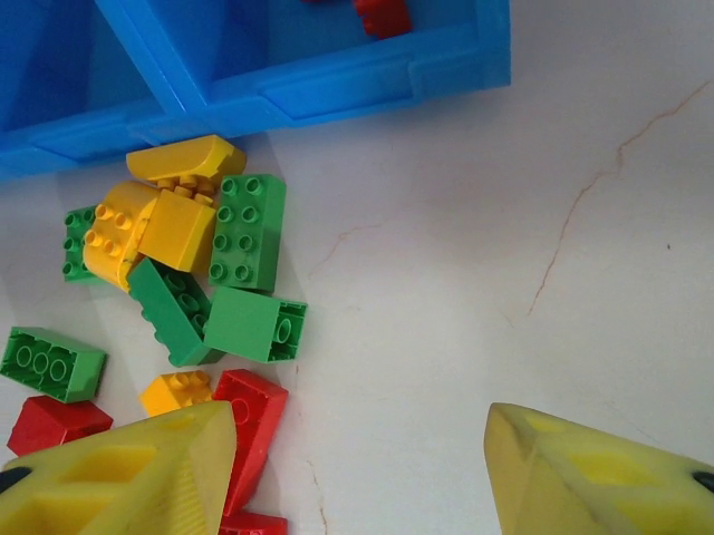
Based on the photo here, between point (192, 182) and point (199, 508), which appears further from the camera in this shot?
point (192, 182)

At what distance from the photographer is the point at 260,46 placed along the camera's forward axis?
263 mm

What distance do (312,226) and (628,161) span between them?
0.522 ft

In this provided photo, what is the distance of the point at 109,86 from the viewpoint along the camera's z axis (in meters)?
0.314

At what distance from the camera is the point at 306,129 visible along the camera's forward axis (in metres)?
0.258

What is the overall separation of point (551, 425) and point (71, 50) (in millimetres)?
381

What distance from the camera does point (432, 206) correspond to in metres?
0.227

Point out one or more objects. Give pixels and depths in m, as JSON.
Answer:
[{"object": "long green brick", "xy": [247, 232], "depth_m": 0.238}, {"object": "red brick", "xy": [251, 428], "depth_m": 0.216}]

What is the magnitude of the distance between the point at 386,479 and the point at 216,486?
0.490 ft

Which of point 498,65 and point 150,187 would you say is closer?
point 498,65

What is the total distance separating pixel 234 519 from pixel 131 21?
9.35 inches

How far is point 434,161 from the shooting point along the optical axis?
230mm

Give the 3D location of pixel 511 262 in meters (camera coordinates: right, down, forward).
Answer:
(0.075, -0.002, 0.210)

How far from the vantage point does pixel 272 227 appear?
0.245m

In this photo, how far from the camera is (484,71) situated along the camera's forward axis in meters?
0.187

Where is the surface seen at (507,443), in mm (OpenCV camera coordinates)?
(29, 33, 83)

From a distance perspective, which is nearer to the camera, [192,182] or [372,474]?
[372,474]

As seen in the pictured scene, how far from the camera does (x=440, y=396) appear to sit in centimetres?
21.2
